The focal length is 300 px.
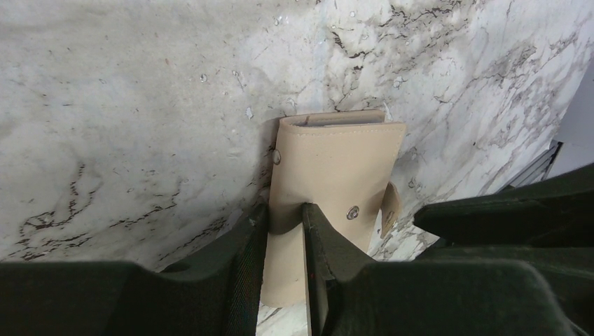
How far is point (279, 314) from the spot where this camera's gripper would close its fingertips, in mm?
97

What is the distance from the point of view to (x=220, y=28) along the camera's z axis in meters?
0.10

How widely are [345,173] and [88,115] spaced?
0.11 metres

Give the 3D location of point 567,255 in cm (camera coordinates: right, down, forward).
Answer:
(11.6, 3.6, 13.0)

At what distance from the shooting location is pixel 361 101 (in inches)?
6.44

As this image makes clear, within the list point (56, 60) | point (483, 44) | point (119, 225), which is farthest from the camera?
point (483, 44)

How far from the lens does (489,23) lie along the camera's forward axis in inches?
8.57

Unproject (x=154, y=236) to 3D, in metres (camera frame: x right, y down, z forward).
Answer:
(-0.057, 0.026, 0.119)

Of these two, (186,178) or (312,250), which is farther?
(186,178)

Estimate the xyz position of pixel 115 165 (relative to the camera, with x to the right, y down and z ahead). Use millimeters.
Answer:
(-60, -2, 98)

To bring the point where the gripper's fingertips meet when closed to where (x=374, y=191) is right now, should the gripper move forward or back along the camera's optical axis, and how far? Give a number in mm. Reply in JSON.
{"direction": "forward", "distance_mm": 23}

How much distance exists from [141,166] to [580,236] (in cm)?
21.2

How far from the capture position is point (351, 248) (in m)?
0.09

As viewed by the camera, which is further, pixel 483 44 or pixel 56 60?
pixel 483 44

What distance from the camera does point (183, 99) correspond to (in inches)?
4.06

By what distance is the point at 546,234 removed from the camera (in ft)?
0.53

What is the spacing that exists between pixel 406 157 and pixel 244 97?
146 millimetres

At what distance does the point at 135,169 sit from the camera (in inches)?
4.05

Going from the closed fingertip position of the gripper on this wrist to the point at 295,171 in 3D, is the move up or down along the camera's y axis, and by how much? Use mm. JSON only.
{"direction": "up", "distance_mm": 19}

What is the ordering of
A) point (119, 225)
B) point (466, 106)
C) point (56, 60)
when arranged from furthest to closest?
point (466, 106) → point (119, 225) → point (56, 60)

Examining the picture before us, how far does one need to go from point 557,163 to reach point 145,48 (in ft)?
2.54

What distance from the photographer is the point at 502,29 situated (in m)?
0.23

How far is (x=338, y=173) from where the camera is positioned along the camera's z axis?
0.15 meters

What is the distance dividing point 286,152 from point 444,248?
0.10 meters

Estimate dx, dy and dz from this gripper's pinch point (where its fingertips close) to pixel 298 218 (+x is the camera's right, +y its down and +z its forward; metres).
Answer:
(0.007, 0.005, 0.001)

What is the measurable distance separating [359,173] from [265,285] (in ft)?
0.26

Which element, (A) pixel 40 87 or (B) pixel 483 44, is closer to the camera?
(A) pixel 40 87
